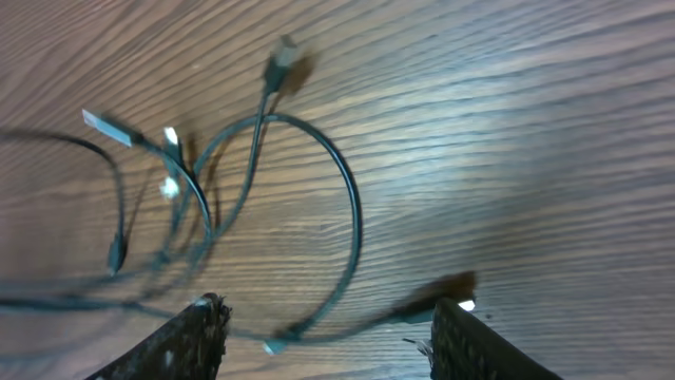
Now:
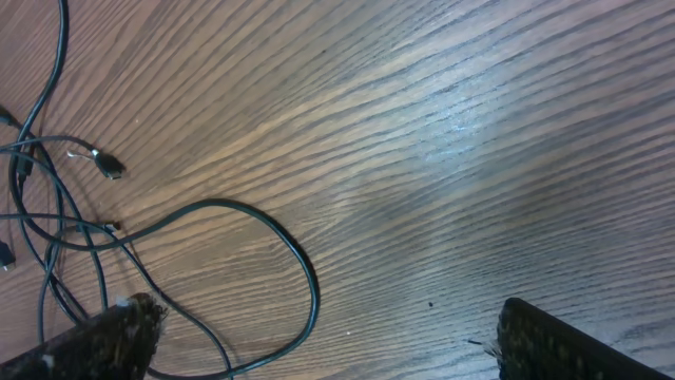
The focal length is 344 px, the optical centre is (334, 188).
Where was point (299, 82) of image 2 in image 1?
[396, 62]
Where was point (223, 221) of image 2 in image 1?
[272, 190]
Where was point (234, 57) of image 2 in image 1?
[328, 21]
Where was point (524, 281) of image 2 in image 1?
[597, 310]
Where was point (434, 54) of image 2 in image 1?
[555, 63]
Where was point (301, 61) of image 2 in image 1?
[404, 41]
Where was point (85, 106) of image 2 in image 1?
[138, 39]
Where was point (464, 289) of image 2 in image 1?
[529, 307]
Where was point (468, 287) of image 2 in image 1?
[534, 306]
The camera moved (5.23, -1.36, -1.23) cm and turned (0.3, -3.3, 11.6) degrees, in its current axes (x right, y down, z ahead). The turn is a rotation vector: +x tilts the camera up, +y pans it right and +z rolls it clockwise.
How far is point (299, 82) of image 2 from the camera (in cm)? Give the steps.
Same point in image 1: (396, 62)
Lens distortion: small
Without the rotation = (396, 62) rotated by (-0.3, 3.3, -11.6) degrees = (390, 51)
Disparity in x = 390 - 299 = 91 px
Pixels from centre = 390 - 334 = 56 px
Depth = (focal length * move right - pixels from centre * move ahead) / disparity = (344 * 5.23 - 56 * (-1.23)) / 91 = (1799.12 - (-68.88)) / 91 = 1868 / 91 = 20.5 cm
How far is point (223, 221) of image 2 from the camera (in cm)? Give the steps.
Same point in image 1: (272, 190)
Lens distortion: small
Without the rotation = (272, 190) rotated by (-0.3, 3.3, -11.6) degrees = (294, 202)
Disparity in x = 294 - 223 = 71 px
Pixels from centre = 294 - 334 = -40 px
Depth = (focal length * move right - pixels from centre * move ahead) / disparity = (344 * 5.23 - (-40) * (-1.23)) / 71 = (1799.12 - 49.2) / 71 = 1749.92 / 71 = 24.6 cm
